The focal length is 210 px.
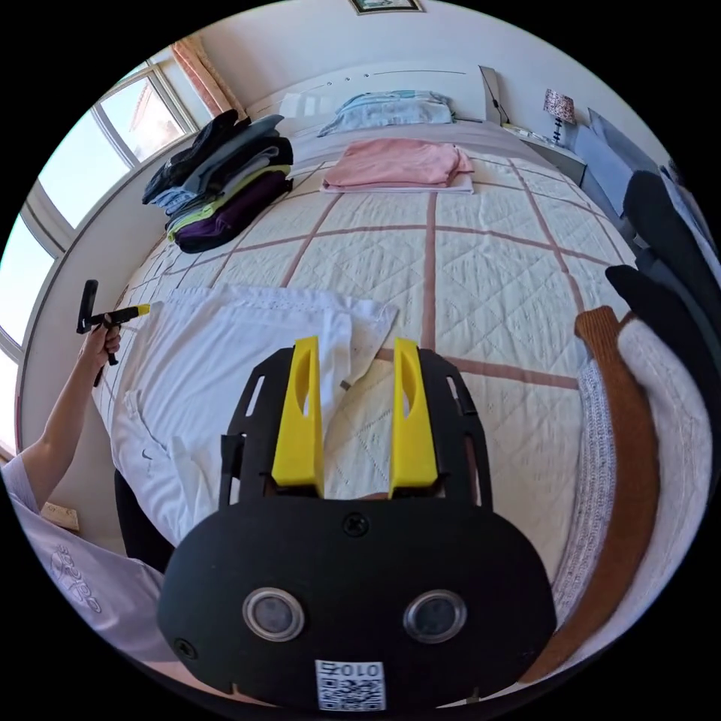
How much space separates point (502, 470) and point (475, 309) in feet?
0.429

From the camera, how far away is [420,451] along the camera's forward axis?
6.6 cm

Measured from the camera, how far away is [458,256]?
189 mm

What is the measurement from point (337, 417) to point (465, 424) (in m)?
0.103

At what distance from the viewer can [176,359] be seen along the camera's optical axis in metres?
0.235

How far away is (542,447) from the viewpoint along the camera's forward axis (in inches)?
4.42

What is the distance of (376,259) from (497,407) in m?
0.184

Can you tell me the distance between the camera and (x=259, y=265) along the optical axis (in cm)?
26.2

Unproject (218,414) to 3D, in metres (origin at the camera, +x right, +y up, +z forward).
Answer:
(-0.143, -0.047, 0.183)

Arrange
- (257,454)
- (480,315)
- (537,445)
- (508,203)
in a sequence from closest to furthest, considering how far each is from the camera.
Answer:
(257,454) → (537,445) → (480,315) → (508,203)

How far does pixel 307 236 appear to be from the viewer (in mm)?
262

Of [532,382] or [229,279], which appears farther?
[229,279]

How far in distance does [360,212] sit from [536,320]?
0.267m

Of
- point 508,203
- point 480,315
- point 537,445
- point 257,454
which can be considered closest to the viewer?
point 257,454

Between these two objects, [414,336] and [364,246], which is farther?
[364,246]

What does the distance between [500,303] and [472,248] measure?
7.6 centimetres

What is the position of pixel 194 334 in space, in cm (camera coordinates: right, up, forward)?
(-23.4, 4.8, 24.2)

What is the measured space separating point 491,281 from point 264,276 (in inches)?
10.55

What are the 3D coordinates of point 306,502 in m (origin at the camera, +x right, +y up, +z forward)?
(-0.014, -0.036, 0.048)

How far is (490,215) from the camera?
8.03 inches

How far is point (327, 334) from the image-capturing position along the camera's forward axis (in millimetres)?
187

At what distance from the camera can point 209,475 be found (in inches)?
6.31

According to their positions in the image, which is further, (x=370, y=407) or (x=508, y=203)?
(x=508, y=203)
